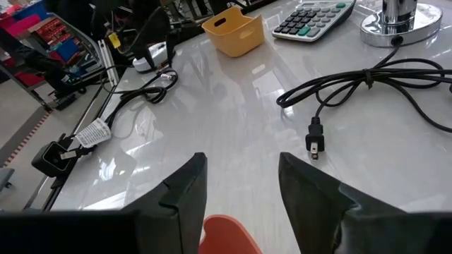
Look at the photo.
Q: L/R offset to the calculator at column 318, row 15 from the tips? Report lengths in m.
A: Best guess: 0.169 m right.
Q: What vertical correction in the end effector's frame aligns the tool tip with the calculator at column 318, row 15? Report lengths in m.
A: You'd move 0.102 m up.
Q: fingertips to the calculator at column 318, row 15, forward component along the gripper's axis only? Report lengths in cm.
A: Looks like 40.4 cm.
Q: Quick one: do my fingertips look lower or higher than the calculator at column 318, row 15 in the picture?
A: The fingertips are lower in the picture.
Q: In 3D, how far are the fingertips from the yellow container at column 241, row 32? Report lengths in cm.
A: My estimate: 41.0 cm.
